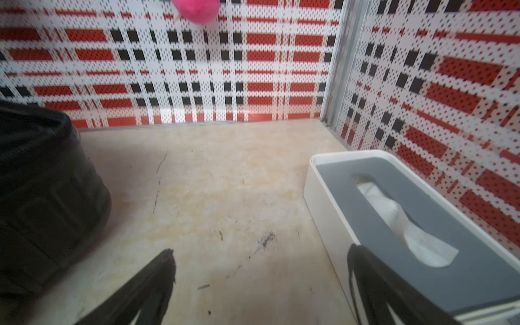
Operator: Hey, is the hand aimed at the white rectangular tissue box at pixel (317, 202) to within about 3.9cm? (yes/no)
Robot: no
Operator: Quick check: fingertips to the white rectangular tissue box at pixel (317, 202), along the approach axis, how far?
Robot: approximately 12.1cm
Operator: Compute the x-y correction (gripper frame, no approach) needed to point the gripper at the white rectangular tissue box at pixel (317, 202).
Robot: right by 7.2cm, down by 5.8cm
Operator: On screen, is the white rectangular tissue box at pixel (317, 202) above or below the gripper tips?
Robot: above
